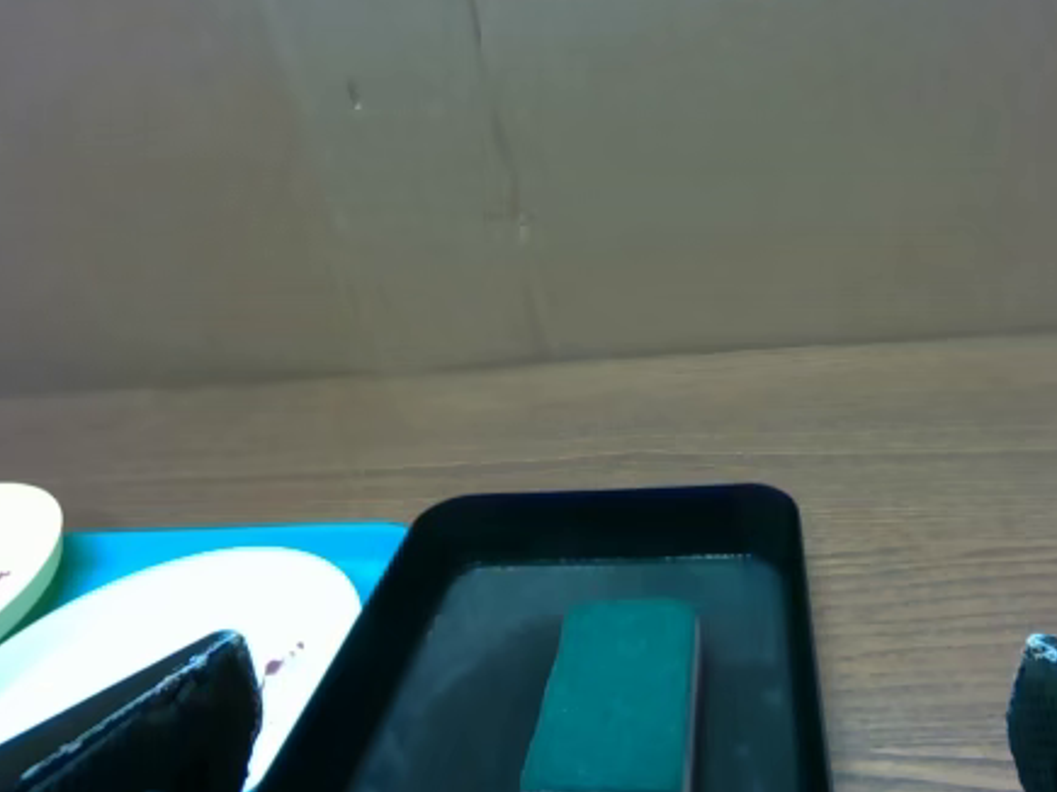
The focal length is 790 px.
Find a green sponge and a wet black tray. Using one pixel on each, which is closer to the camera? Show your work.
Green sponge: pixel (606, 768), depth ~ 26.1 cm
Wet black tray: pixel (402, 756), depth ~ 31.2 cm
Depths: 26.1 < 31.2
Closer to the camera: green sponge
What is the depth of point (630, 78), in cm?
53.6
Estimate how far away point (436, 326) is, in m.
0.648
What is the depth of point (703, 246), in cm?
58.7
